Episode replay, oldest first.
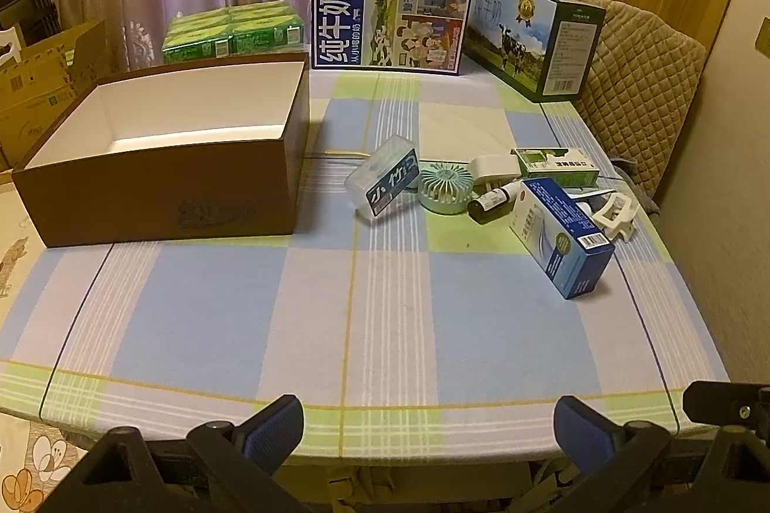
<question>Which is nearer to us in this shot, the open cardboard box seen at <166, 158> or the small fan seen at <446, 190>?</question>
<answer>open cardboard box</answer>
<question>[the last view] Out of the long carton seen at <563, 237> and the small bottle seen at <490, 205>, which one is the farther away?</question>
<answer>small bottle</answer>
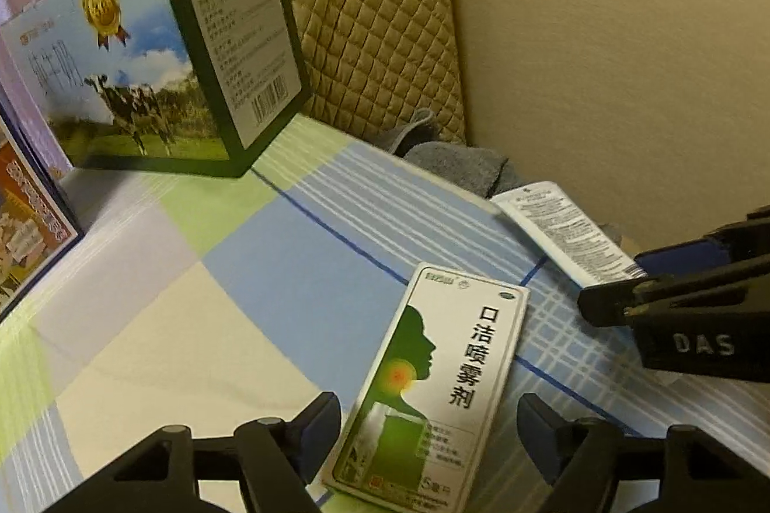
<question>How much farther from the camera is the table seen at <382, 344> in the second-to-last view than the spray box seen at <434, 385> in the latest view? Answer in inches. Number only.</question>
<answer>6.9</answer>
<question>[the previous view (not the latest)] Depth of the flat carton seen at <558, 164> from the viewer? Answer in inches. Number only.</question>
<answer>21.5</answer>
